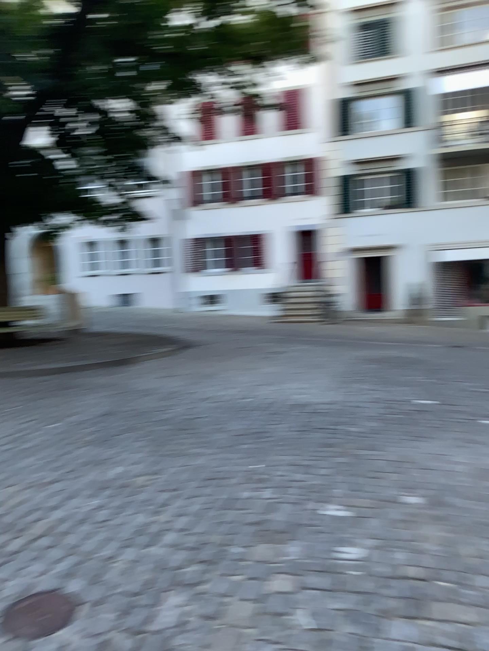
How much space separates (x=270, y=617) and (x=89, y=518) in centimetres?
130

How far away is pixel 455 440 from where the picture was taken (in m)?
4.34

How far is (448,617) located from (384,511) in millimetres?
939

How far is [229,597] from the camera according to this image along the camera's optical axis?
2232mm

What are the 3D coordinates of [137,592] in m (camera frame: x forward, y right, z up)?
(2.27, -0.45, -1.16)

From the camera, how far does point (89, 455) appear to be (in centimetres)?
407

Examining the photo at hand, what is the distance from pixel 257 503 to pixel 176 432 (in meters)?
1.67

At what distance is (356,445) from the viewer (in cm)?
422

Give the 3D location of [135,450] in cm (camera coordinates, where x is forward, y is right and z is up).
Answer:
(418, -84, -102)

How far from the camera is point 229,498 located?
322 cm

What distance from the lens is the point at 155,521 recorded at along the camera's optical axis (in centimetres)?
293

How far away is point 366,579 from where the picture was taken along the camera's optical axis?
233cm

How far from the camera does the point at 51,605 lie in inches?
86.5

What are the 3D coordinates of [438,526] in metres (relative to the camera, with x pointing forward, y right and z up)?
(2.83, 1.02, -1.09)

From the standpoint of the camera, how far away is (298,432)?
15.0 ft
